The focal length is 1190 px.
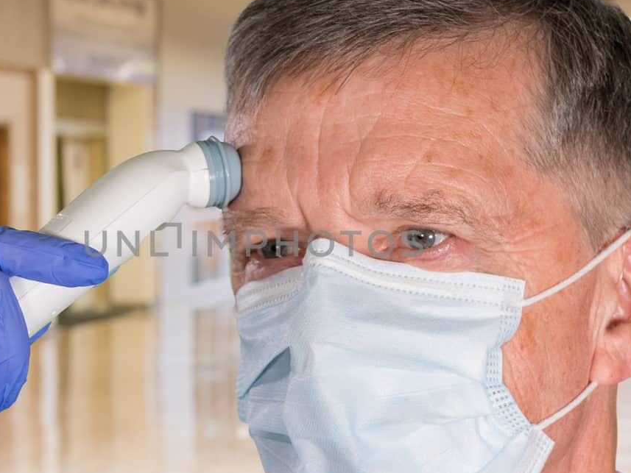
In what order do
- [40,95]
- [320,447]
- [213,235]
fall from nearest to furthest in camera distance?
[320,447] < [213,235] < [40,95]

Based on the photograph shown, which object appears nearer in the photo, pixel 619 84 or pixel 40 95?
pixel 619 84

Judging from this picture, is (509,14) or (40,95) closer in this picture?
(509,14)

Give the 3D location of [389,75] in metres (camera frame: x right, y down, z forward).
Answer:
(0.08, -0.18, 1.35)

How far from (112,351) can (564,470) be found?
1021 centimetres

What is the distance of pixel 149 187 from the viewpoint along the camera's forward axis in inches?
47.9

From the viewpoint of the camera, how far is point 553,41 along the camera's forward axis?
4.53 ft

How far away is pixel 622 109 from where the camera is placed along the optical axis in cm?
143

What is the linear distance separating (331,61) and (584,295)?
1.33ft

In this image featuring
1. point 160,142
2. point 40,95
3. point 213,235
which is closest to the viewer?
point 213,235

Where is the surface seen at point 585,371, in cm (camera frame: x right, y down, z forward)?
(32, 16, 142)

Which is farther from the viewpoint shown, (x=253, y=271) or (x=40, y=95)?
(x=40, y=95)

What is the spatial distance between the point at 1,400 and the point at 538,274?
62 cm

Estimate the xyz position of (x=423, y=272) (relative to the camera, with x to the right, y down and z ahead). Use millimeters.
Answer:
(123, 41, 1365)

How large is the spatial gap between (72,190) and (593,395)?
13.7 meters

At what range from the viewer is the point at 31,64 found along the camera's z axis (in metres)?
12.6

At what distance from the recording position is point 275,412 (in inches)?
54.1

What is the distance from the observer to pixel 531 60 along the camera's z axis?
1369mm

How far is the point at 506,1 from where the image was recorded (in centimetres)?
137

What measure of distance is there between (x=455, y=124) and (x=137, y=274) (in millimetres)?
14408

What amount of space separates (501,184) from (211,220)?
15670mm

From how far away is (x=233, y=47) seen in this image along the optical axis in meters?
1.49

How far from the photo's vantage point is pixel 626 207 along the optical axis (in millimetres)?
1457
